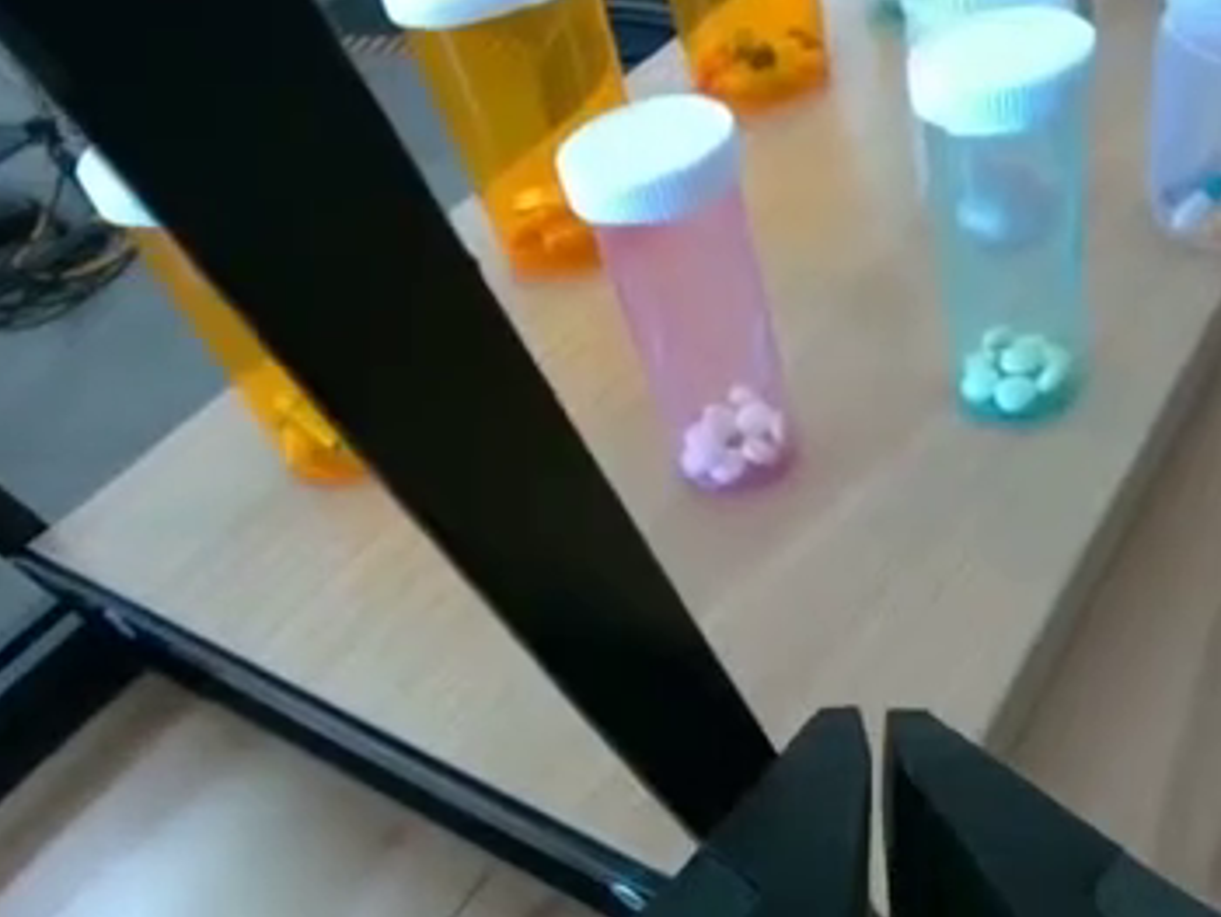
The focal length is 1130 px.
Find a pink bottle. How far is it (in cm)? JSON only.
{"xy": [709, 374], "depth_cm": 19.9}
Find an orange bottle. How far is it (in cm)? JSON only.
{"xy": [493, 1], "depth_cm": 24.2}
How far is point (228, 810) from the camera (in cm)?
23.0
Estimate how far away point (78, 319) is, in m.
2.172
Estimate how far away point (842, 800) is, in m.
0.083
